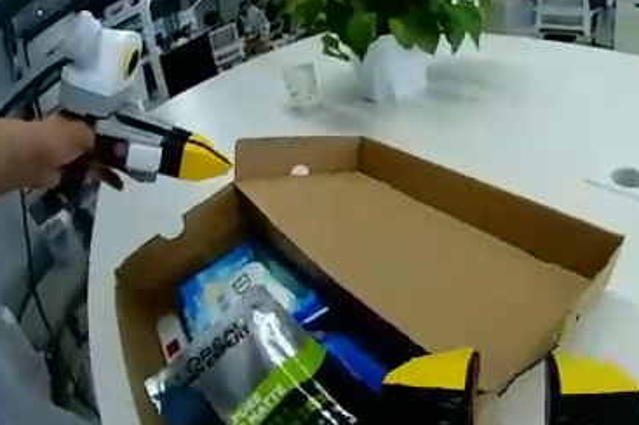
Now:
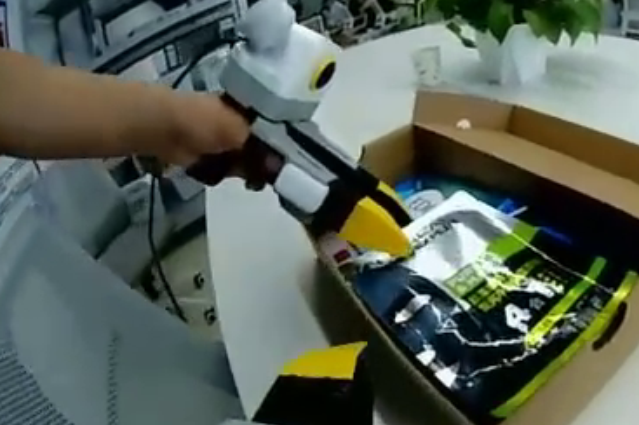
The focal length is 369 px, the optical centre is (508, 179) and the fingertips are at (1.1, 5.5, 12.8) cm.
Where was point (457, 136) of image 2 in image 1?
[268, 205]
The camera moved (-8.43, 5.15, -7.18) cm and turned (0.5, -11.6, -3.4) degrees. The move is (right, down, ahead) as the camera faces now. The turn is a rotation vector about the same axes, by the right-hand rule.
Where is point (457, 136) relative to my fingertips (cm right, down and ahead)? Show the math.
Match in image 1: (268, 205)
Lens distortion: too large to triangulate
Depth by eye ≈ 35.5 cm
Right of the camera = (x − centre x) × depth ÷ focal length = (457 − 508) × 35.5 ÷ 369 = -4.9 cm
Down from the camera = (y − centre y) × depth ÷ focal length = (136 − 179) × 35.5 ÷ 369 = -4.1 cm
Offset = (right, down, depth) − fingertips = (-4.9, -4.1, 35.5) − (1.1, 5.5, 12.8) = (-6.0, -9.6, 22.7) cm
Between the fingers? no
